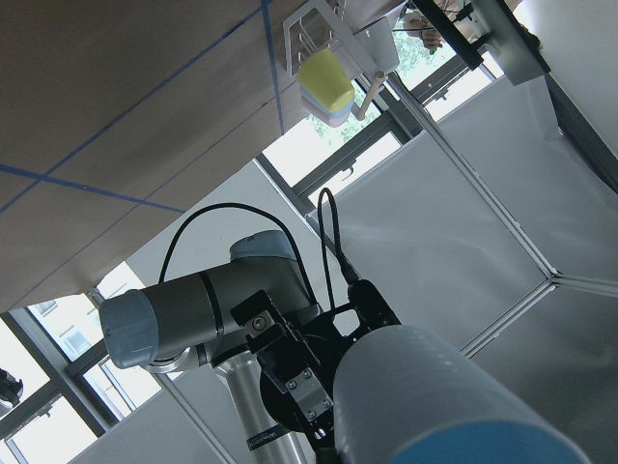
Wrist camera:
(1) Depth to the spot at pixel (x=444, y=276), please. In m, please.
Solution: ~2.723 m
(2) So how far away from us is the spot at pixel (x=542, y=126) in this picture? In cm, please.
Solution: ~290.1 cm
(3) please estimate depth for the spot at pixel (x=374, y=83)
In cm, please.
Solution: ~75.5 cm
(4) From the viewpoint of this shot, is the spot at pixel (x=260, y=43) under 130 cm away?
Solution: yes
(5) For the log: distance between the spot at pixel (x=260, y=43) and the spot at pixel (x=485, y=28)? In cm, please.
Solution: ~68.0 cm
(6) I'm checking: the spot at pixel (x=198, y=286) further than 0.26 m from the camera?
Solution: yes
